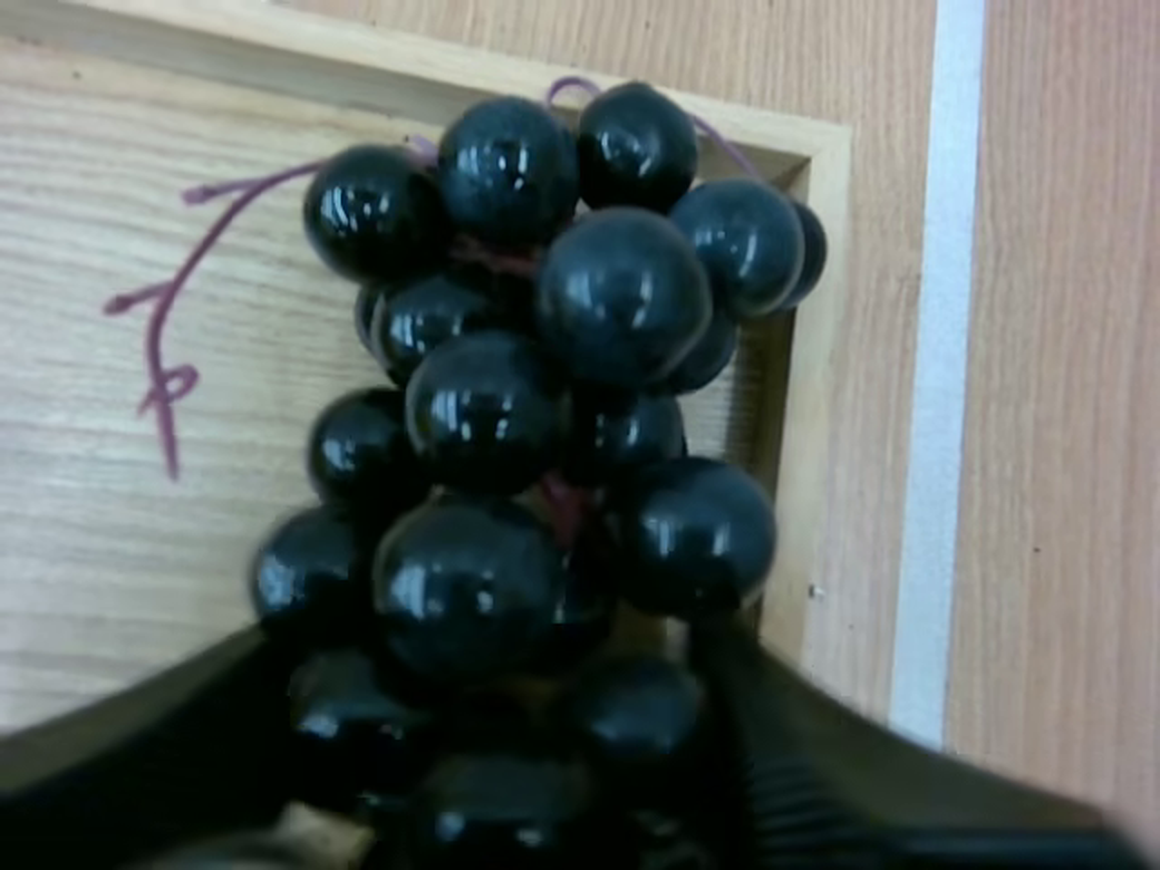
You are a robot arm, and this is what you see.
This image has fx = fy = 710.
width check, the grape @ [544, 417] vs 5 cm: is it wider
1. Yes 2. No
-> 2.
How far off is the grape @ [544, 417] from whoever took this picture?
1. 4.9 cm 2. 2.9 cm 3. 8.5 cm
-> 3.
